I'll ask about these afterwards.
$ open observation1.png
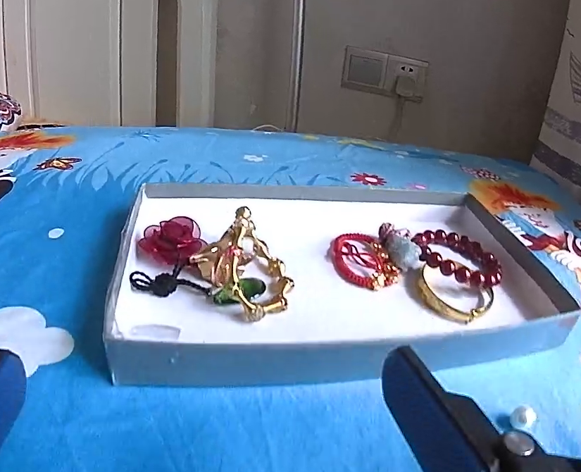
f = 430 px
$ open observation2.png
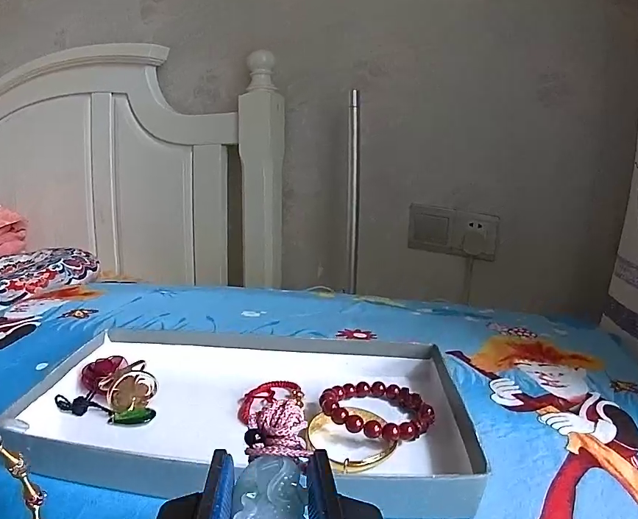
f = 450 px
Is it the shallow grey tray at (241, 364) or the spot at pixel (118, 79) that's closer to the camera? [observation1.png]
shallow grey tray at (241, 364)
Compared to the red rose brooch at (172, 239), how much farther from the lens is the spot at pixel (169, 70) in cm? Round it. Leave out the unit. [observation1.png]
56
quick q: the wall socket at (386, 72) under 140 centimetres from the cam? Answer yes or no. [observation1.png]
Yes
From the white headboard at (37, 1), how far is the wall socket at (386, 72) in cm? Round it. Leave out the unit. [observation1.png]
77
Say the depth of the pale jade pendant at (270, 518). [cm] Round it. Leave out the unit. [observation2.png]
9
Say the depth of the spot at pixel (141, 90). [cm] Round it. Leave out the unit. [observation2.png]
98
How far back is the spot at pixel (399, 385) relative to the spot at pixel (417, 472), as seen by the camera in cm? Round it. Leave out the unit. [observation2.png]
11
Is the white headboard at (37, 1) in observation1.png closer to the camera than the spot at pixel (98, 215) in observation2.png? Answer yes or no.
Yes
